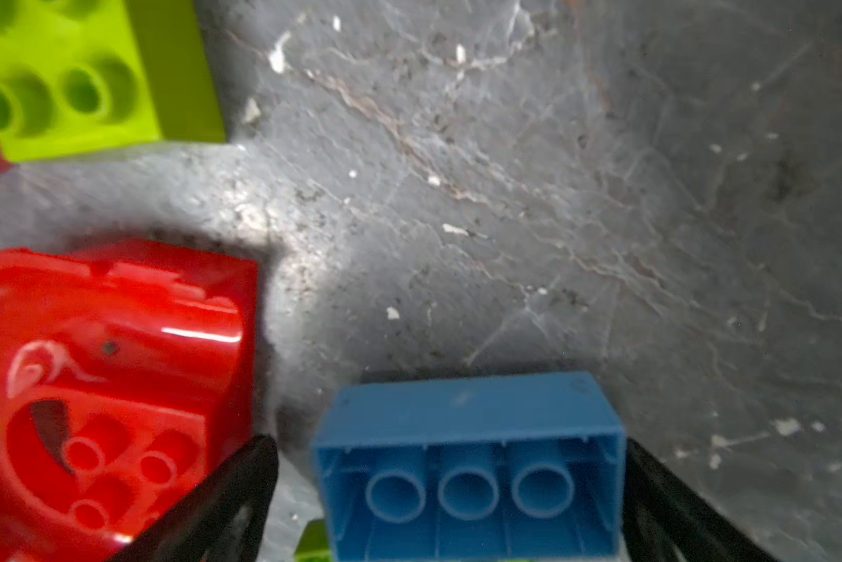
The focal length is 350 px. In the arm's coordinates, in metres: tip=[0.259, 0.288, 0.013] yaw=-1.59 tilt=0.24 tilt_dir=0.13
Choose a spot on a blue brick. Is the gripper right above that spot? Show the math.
Blue brick: pixel (471, 469)
Spot straight below the gripper: (440, 452)
Error right in the picture ~ 0.008 m
Error up in the picture ~ 0.012 m (as if seen from straight overhead; perspective puts the point's pixel below the landing spot)
Picture right, in the arm's axes = (cos(yaw), sin(yaw)) = (cos(-1.59), sin(-1.59)) = (-0.019, -1.000)
Picture up, in the arm's axes = (-sin(yaw), cos(yaw)) = (1.000, -0.019)
Move = error right * picture right + error up * picture up = 0.008 * (-0.019, -1.000) + 0.012 * (1.000, -0.019) = (0.012, -0.008) m
Target = tip + move = (0.259, 0.288) + (0.012, -0.008) = (0.271, 0.280) m
Distance to move = sqrt(0.012**2 + (-0.008)**2) = 0.014 m
Lined up (within 0.02 m)? 0.014 < 0.02, so yes
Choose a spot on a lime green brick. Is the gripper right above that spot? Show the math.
Lime green brick: pixel (90, 66)
Spot straight below the gripper: (440, 452)
Error right in the picture ~ -0.057 m
Error up in the picture ~ 0.086 m
Picture right, in the arm's axes = (cos(yaw), sin(yaw)) = (cos(-1.59), sin(-1.59)) = (-0.019, -1.000)
Picture up, in the arm's axes = (-sin(yaw), cos(yaw)) = (1.000, -0.019)
Move = error right * picture right + error up * picture up = -0.057 * (-0.019, -1.000) + 0.086 * (1.000, -0.019) = (0.087, 0.055) m
Target = tip + move = (0.259, 0.288) + (0.087, 0.055) = (0.346, 0.343) m
Distance to move = sqrt(0.087**2 + 0.055**2) = 0.103 m
Lined up (within 0.02 m)? 0.103 >= 0.02, so no
